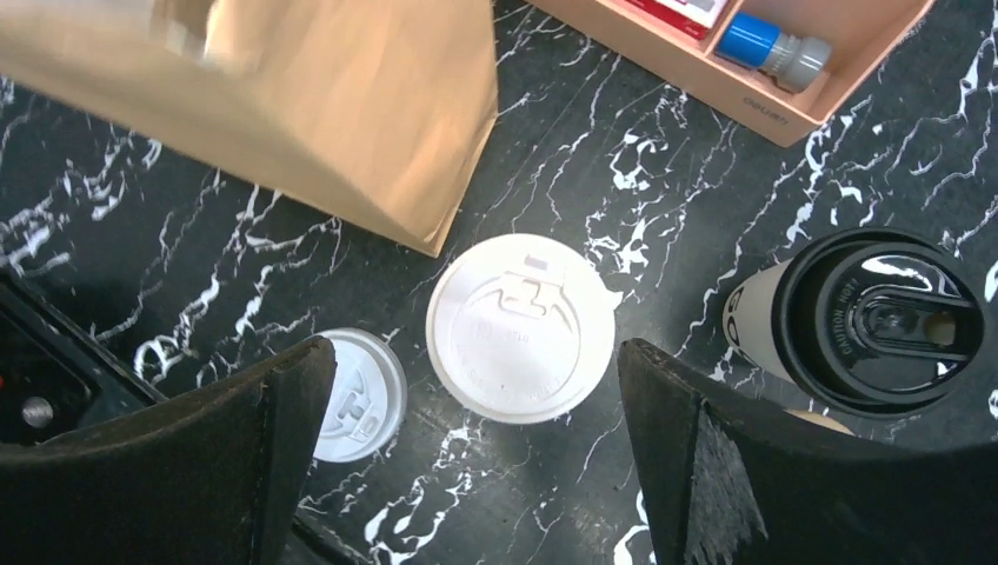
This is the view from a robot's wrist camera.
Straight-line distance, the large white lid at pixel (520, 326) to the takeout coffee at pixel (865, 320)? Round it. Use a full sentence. The large white lid and the takeout coffee sit about 15 cm from each other.
